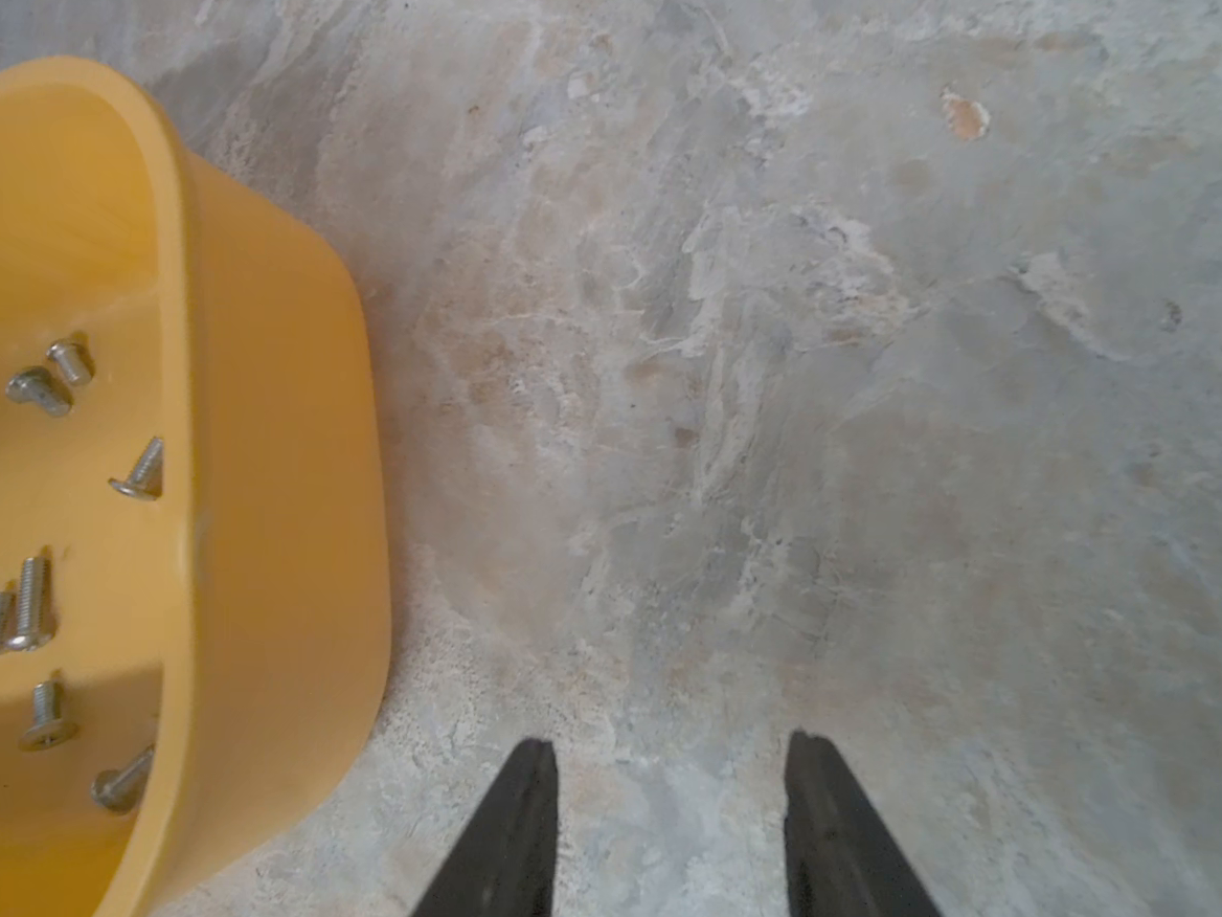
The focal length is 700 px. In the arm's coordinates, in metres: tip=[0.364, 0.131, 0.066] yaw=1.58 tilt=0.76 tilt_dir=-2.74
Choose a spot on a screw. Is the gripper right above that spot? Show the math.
Screw: pixel (34, 388)
Where the gripper would land: (760, 693)
Gap right in the picture ≈ -0.220 m
Gap up in the picture ≈ 0.068 m
Picture right, in the arm's axes = (cos(yaw), sin(yaw)) = (cos(1.58), sin(1.58)) = (-0.009, 1.000)
Picture up, in the arm's axes = (-sin(yaw), cos(yaw)) = (-1.000, -0.009)
Move = gap right × picture right + gap up × picture up = -0.220 × (-0.009, 1.000) + 0.068 × (-1.000, -0.009) = (-0.066, -0.221) m
Target = tip + move = (0.364, 0.131) + (-0.066, -0.221) = (0.298, -0.090) m
Length of the move = √((-0.066)² + (-0.221)²) = 0.231 m
Lined up (within 0.02 m)? 0.231 ≥ 0.02, so no
